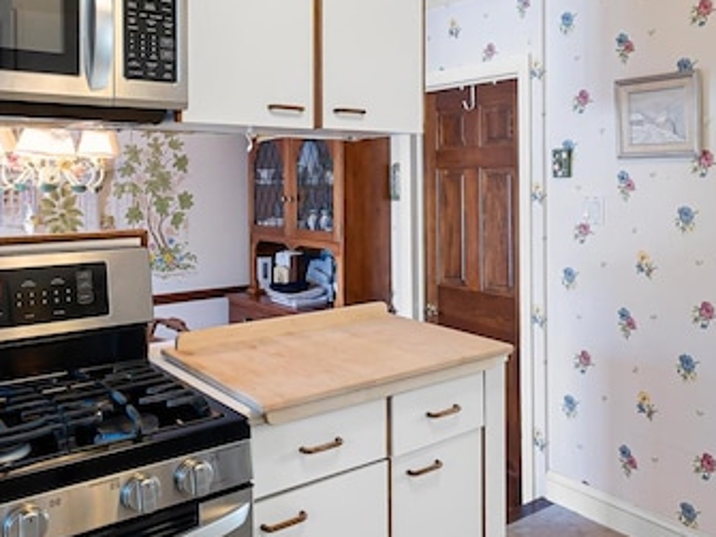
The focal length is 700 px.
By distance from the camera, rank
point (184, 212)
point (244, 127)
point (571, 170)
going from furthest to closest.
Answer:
point (571, 170) > point (184, 212) > point (244, 127)

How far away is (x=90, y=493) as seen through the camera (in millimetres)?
1268

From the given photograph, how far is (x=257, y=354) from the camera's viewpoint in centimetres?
189

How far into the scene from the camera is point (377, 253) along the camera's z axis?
3.01 meters

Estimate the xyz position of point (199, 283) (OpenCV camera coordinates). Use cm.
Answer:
(-53, 4, 246)

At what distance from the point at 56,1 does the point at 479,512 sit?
1577 millimetres

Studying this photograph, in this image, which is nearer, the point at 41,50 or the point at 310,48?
the point at 41,50

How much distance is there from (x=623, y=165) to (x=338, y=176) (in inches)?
46.3

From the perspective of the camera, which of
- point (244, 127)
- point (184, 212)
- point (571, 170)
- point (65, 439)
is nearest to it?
point (65, 439)

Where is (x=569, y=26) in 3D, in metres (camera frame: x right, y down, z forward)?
(0.89, -1.01, 2.76)

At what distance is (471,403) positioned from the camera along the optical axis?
185 centimetres

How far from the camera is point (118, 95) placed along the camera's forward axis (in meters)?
1.47

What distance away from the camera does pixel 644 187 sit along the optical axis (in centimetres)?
256

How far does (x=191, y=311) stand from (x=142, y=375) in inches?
31.2

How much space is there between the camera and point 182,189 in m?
2.26

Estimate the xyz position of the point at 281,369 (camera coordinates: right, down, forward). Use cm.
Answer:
(-18, 23, 173)

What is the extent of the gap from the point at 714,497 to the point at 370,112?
185 centimetres

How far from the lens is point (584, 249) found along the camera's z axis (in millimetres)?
2810

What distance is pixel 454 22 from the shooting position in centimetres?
331

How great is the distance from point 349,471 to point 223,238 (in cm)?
115

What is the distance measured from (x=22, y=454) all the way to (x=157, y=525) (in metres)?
0.27

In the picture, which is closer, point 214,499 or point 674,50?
point 214,499

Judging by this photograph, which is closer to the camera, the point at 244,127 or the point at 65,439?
the point at 65,439
